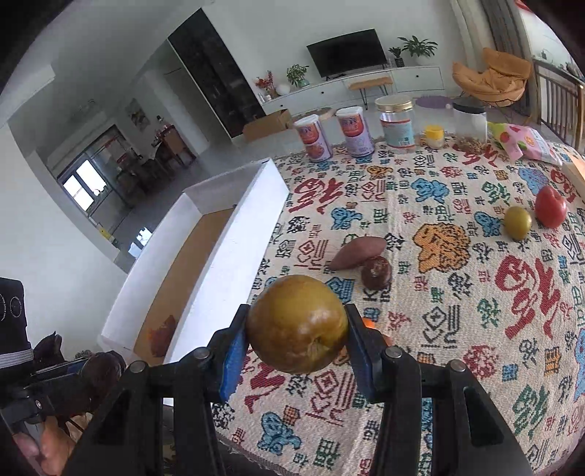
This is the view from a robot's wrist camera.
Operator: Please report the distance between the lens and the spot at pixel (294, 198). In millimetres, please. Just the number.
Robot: 500
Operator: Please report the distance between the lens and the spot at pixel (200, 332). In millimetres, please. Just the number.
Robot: 272
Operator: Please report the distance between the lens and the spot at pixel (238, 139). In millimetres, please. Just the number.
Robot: 3146
